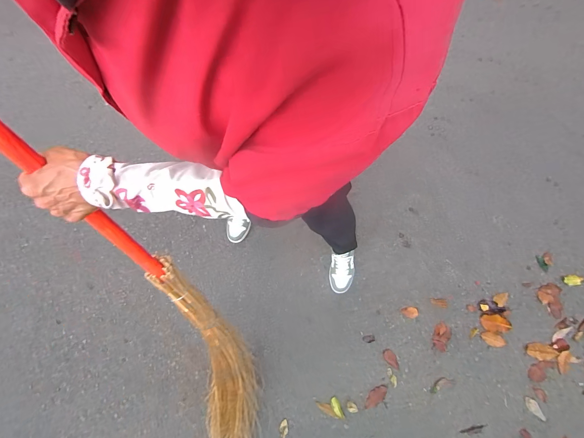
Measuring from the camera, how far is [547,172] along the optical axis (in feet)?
4.24

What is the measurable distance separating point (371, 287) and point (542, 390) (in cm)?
64.5

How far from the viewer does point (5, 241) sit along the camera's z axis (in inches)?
46.11

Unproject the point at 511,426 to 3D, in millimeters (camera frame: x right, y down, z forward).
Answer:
(715, 675, 975)

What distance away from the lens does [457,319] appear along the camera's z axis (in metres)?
1.10

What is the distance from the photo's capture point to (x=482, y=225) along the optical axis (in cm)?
121.2

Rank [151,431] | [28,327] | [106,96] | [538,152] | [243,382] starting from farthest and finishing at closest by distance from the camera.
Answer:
1. [538,152]
2. [28,327]
3. [151,431]
4. [243,382]
5. [106,96]

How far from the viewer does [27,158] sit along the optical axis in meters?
0.35

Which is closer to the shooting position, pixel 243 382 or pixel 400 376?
pixel 243 382

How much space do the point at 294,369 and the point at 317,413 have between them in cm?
15.2

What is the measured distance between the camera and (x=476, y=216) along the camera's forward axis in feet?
4.02

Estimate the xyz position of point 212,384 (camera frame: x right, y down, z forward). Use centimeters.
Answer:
(-23.4, 48.8, 88.5)

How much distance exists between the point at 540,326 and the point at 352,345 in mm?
674

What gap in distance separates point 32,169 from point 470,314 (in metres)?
1.29

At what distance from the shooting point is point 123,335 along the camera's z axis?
1.07 meters

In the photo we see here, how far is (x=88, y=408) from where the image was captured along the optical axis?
100.2cm

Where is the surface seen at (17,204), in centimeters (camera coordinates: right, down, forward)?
(-111.4, -5.8, 121.3)

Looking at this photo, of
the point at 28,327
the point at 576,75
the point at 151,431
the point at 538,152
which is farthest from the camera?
the point at 576,75

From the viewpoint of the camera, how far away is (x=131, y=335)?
1074mm

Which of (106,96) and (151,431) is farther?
(151,431)

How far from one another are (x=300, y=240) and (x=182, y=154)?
3.127 ft

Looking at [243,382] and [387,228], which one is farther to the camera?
[387,228]

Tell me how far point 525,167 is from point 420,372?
98.8cm
